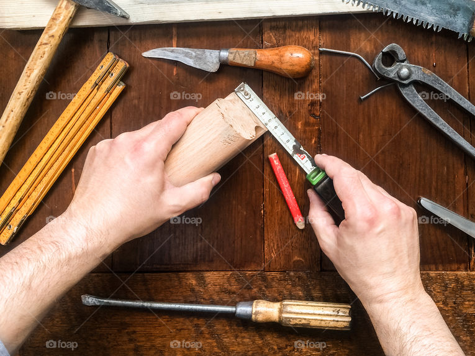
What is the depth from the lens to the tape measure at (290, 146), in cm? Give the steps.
Edge pixels: (240, 83), (343, 213)
Physical size across the view ~ 18.7 cm
Size in the image = sqrt((343 - 240)**2 + (213 - 83)**2) = 166 px
Focal length ~ 690 px
Distance from the camera = focal length * physical size / size in the image = 690 * 18.7 / 166 = 77.7 cm
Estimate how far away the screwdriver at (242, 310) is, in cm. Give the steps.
Edge pixels: (82, 300), (351, 317)
Physical size across the view ~ 29.8 cm
Size in the image = sqrt((351 - 82)**2 + (317 - 300)**2) = 270 px
Distance from the camera = focal length * physical size / size in the image = 690 * 29.8 / 270 = 76.2 cm
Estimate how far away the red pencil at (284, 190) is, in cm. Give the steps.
Edge pixels: (271, 154), (303, 229)
Physical size across the view ~ 9.4 cm
Size in the image = sqrt((303 - 271)**2 + (229 - 154)**2) = 82 px
Distance from the camera = focal length * physical size / size in the image = 690 * 9.4 / 82 = 79.1 cm
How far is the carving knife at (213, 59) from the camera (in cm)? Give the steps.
Edge pixels: (143, 56), (313, 56)
Physical size across the view ~ 19.1 cm
Size in the image = 313 - 143 = 170 px
Distance from the camera = focal length * physical size / size in the image = 690 * 19.1 / 170 = 77.5 cm
